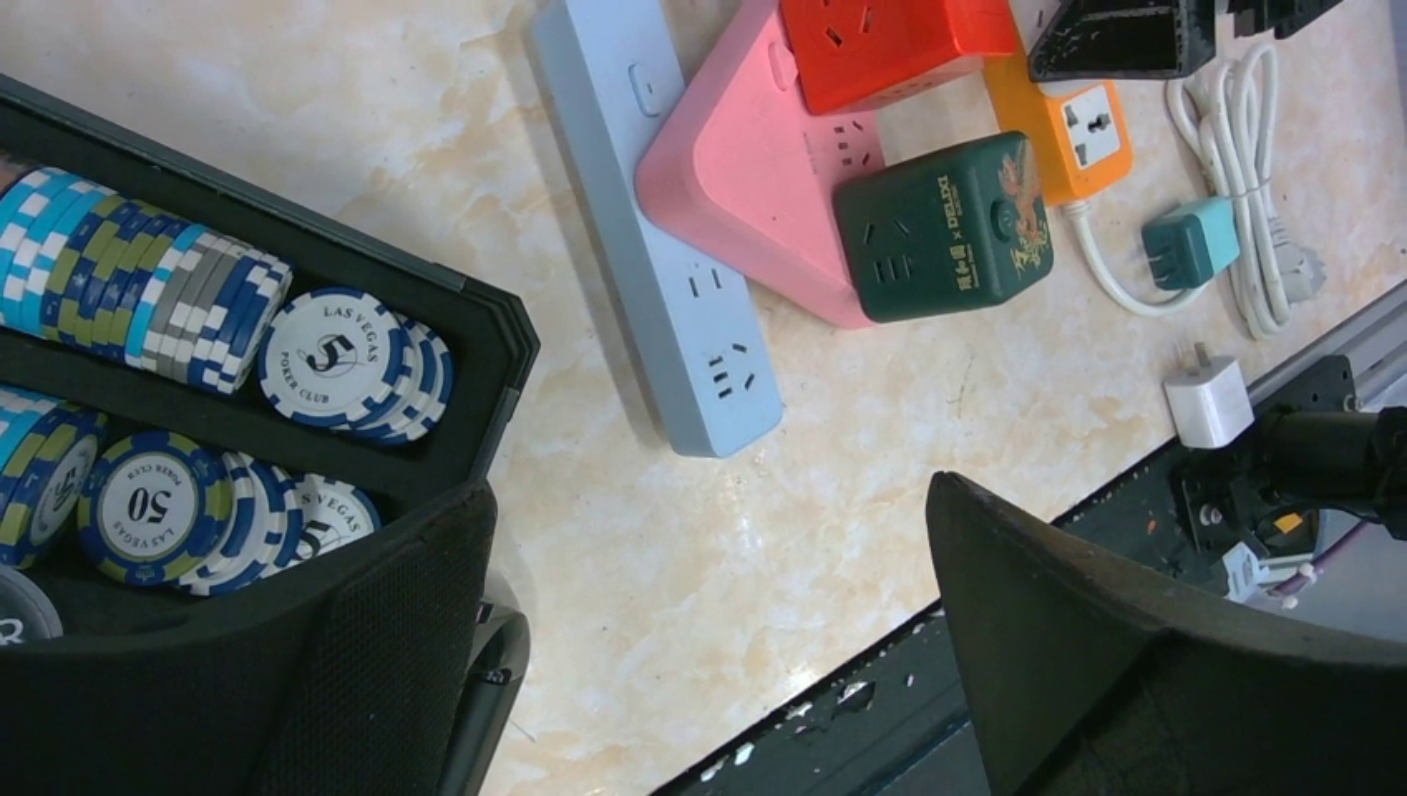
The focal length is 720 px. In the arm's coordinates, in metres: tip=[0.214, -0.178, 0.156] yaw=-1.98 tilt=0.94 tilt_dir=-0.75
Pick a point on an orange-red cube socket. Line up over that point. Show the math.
Orange-red cube socket: at (881, 48)
Spot straight below the gripper: (559, 445)
Offset right in the image ≈ 0.089 m
Offset up in the image ≈ 0.138 m
Image right, in the arm's axes = (cos(yaw), sin(yaw)) = (cos(-1.98), sin(-1.98)) = (-0.398, -0.917)
Image up, in the arm's axes = (-sin(yaw), cos(yaw)) = (0.917, -0.398)
Move = offset right × image right + offset up × image up = 0.089 × (-0.398, -0.917) + 0.138 × (0.917, -0.398) = (0.091, -0.137) m
Goal = tip + move = (0.214, -0.178) + (0.091, -0.137) = (0.305, -0.315) m
Distance to move = √(0.091² + (-0.137)²) = 0.164 m
Already lined up (within 0.02 m)? 0.164 ≥ 0.02, so no
